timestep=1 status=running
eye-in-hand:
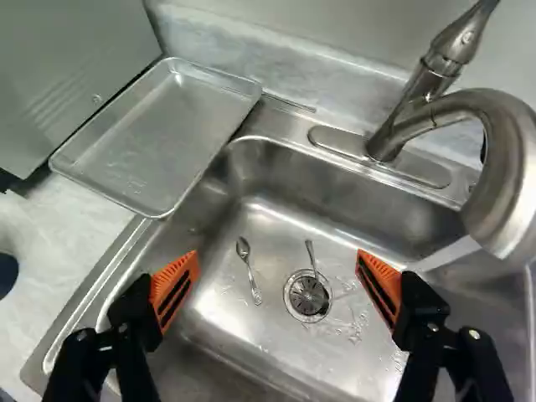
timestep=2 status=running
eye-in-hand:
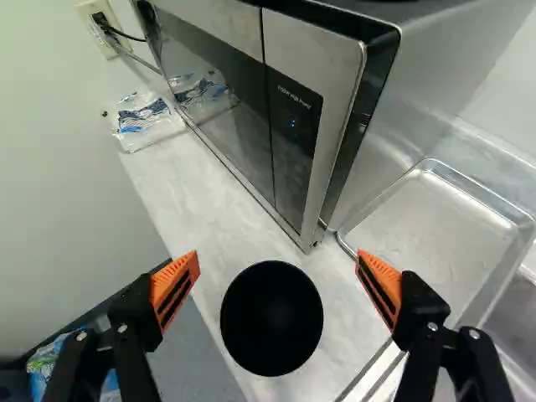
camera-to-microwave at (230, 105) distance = 25.1 cm
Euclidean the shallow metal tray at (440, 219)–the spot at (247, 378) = 44.3 cm
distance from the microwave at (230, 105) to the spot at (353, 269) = 31.9 cm
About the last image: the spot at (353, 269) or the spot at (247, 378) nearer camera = The spot at (247, 378)
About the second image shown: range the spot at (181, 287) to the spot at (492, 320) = 59.3 cm
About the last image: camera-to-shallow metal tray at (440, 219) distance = 39.4 cm
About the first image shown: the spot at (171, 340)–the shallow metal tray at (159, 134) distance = 38.0 cm
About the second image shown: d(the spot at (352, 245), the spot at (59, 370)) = 36.6 cm
